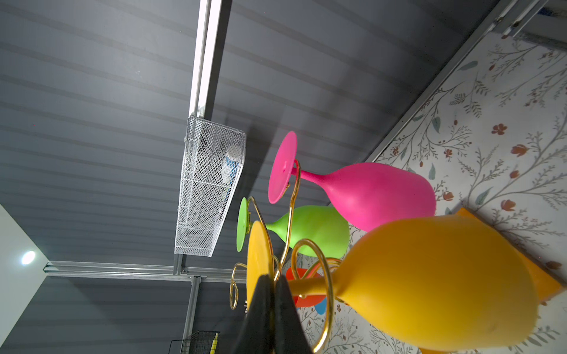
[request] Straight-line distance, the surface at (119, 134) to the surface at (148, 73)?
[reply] 16.2 cm
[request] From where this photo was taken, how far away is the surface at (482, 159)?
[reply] 31.7 cm
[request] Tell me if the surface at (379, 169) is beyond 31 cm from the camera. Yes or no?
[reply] no
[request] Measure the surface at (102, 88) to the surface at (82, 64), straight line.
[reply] 4.2 cm
